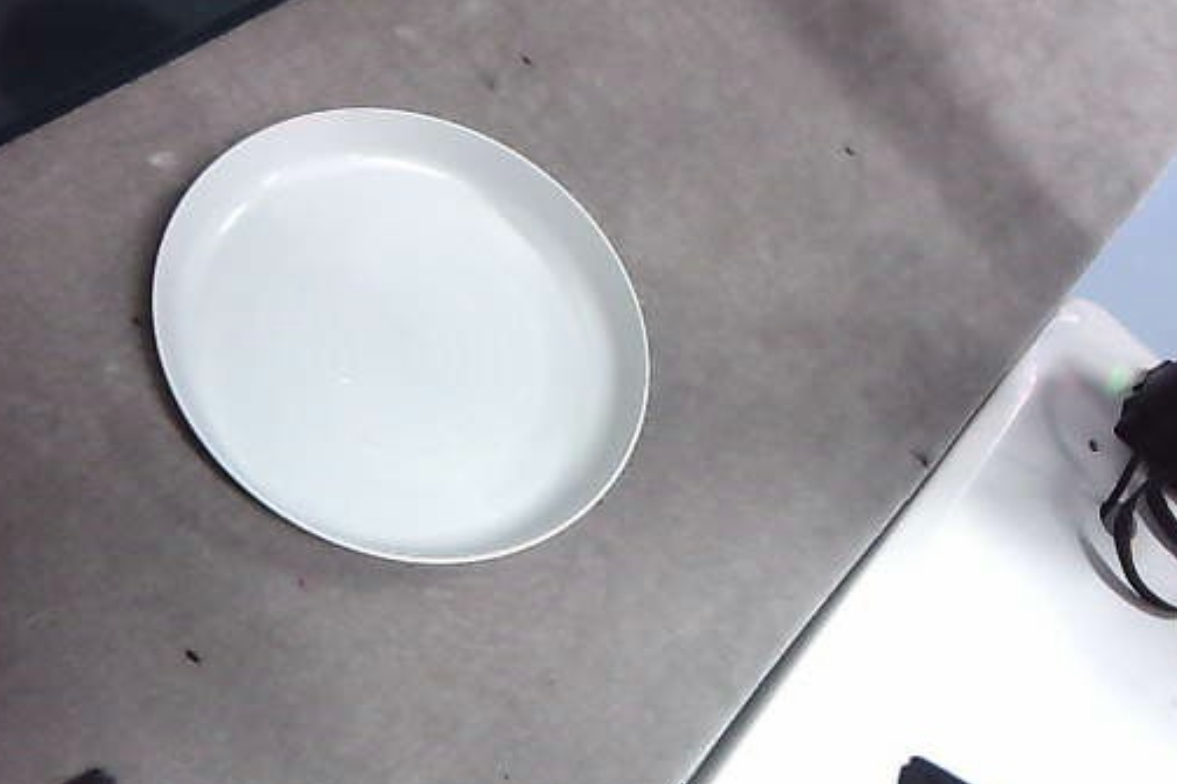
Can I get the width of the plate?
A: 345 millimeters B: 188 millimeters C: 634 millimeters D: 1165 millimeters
B

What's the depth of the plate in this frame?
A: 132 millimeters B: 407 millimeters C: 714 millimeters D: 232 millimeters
B

